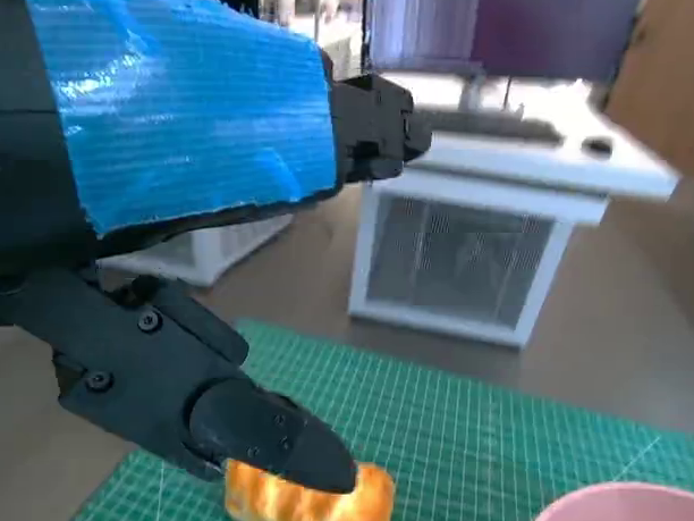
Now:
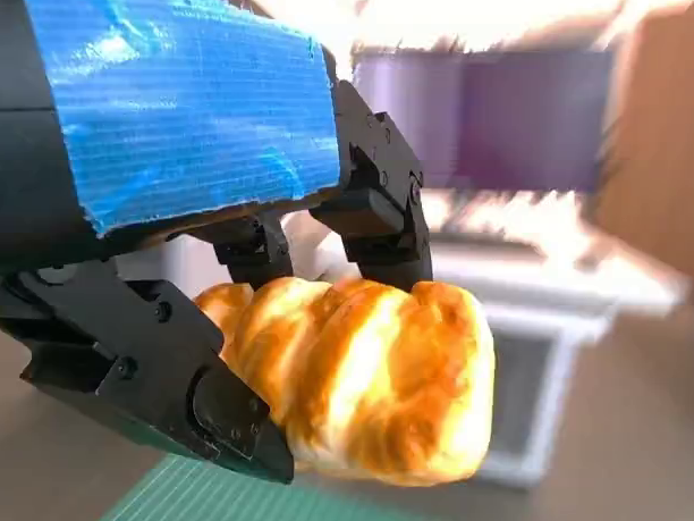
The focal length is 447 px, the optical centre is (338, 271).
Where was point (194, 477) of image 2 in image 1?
[257, 343]
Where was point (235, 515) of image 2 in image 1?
[294, 370]
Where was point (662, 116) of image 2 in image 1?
out of view
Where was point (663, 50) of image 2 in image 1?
out of view
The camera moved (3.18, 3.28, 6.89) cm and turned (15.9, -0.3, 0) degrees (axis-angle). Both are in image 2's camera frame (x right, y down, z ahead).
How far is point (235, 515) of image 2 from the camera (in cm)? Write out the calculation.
Match in image 1: (294, 370)
Lens distortion: small
Without the rotation = (294, 370) rotated by (-15.9, 0.3, 0) degrees = (292, 512)
Parallax in x = 292 - 235 = 57 px
Pixels from centre = 292 - 338 = -46 px
Depth = (focal length * move right - pixels from centre * move ahead) / parallax = (447 * 3.18 - (-46) * 6.89) / 57 = (1421.46 - (-316.94)) / 57 = 1738.4 / 57 = 30.5 cm
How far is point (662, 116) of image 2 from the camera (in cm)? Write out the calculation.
Match in image 1: out of view, so can't triangulate
Estimated depth ~ 287.4 cm
